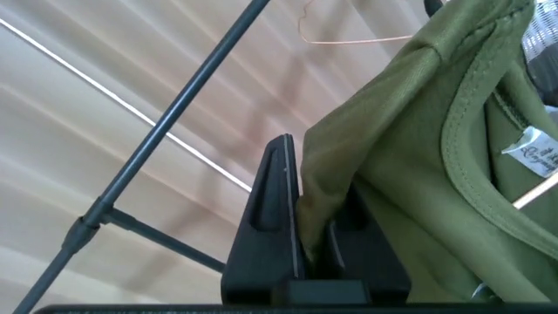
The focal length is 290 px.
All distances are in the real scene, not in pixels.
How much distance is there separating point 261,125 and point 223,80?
162 millimetres

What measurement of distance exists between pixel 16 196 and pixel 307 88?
30.55 inches

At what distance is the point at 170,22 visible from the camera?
2.210 feet

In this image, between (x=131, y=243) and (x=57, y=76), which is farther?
(x=131, y=243)

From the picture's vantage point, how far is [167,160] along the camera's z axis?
0.758 metres

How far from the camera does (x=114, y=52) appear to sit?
646mm

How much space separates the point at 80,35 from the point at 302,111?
0.569m

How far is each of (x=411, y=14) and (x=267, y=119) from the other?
554 millimetres

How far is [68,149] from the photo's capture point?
0.669 metres

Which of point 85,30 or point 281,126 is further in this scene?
point 281,126

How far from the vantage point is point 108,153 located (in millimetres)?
697

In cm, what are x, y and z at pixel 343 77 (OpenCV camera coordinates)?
(20.9, -24.1, 86.5)

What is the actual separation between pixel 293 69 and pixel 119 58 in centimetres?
43.5

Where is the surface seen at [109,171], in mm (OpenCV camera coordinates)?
(-411, 36, 712)

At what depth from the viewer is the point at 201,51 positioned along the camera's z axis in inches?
28.23

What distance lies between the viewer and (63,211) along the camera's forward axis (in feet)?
2.318

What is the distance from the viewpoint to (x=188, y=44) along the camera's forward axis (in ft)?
2.302

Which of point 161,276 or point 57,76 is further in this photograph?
point 161,276

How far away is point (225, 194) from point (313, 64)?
17.96 inches

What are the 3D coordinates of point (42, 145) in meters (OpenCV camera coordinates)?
(-0.526, -0.026, 0.647)

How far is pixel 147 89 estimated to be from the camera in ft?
2.274
